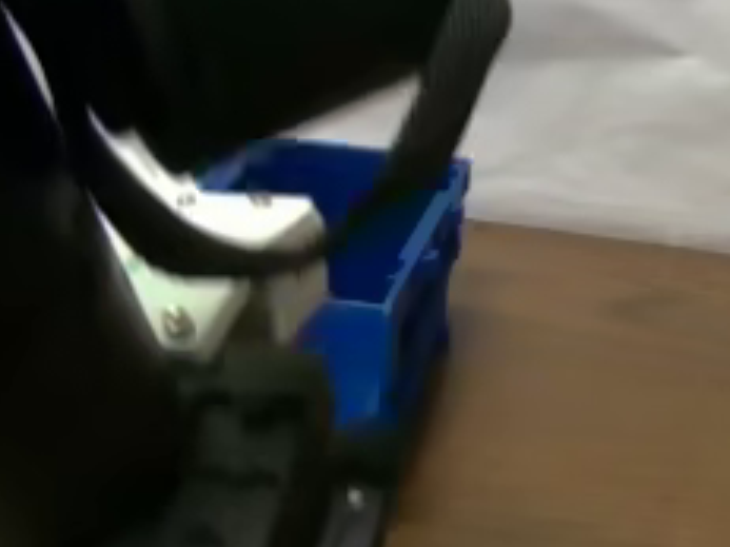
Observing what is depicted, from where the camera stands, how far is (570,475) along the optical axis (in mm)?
403

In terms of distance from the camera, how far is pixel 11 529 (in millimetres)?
187

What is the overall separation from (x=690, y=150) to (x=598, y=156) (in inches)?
2.06

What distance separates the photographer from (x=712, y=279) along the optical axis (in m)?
0.568

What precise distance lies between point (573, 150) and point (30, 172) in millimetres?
465

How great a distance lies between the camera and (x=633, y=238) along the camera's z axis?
1.995 ft

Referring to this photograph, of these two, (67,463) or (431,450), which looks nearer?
(67,463)

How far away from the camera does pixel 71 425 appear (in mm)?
183

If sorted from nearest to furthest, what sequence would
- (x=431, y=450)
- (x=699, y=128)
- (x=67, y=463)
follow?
(x=67, y=463) < (x=431, y=450) < (x=699, y=128)

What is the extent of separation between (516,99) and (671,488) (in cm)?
27.1

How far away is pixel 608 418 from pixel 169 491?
0.905 ft

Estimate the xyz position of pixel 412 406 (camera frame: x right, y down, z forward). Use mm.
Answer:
(20, 53, 416)

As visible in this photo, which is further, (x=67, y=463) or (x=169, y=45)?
(x=67, y=463)

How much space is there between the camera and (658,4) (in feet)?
1.787

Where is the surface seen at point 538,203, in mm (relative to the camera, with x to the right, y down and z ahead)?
(105, -41, 616)

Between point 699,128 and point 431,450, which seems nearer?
point 431,450

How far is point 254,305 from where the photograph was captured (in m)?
0.260

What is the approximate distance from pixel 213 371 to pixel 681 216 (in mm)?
434

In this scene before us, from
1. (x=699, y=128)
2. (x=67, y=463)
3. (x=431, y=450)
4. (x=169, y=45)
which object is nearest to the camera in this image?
(x=169, y=45)

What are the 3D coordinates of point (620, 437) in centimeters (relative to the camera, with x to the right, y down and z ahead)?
(10.9, 6.9, 42.6)

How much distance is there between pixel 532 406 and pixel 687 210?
0.676 feet

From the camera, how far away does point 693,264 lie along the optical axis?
1.918 ft

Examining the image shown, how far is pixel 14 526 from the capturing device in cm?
18.7
